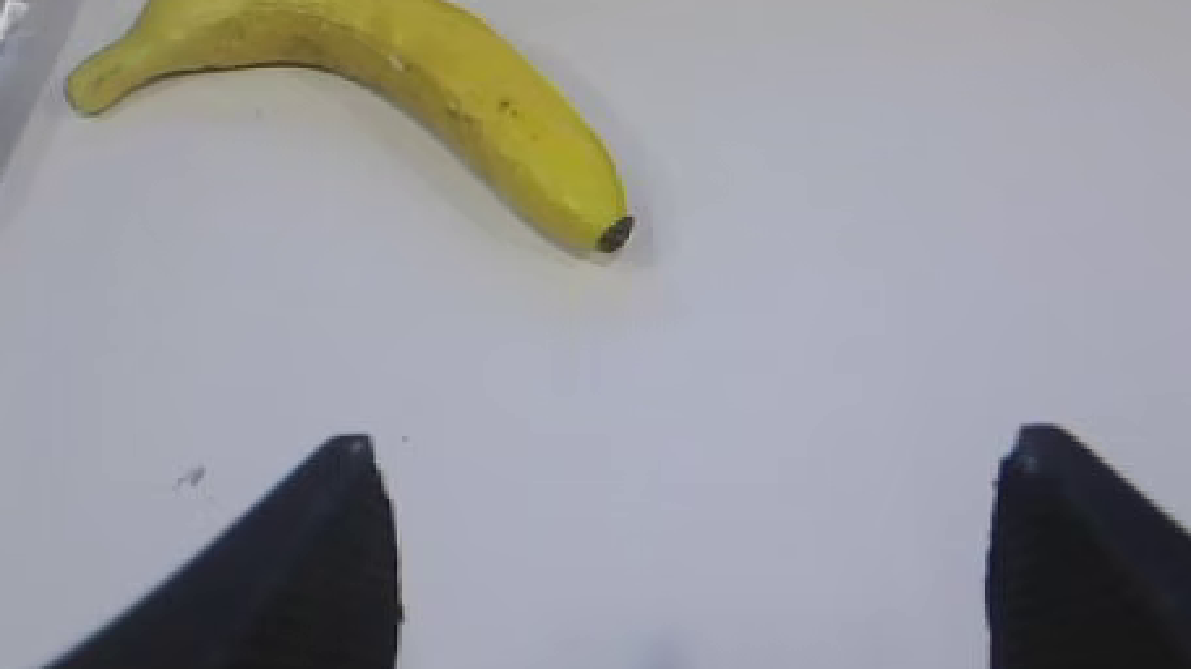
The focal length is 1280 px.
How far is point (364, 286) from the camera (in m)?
0.394
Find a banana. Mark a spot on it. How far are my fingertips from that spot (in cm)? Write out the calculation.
Where the fingertips would meet: at (687, 468), depth ≈ 12.1 cm
Banana: at (333, 11), depth ≈ 42.3 cm
Ahead = object depth − fingertip depth = 42.3 − 12.1 = 30.2 cm
Right of the fingertips ≈ -12.0 cm
Down from the fingertips ≈ -8.7 cm
Distance = √(ahead² + right² + down²) = √(30.2² + (-12.0)² + (-8.7)²) = 33.6 cm
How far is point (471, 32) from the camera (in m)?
0.416
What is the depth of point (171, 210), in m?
0.409
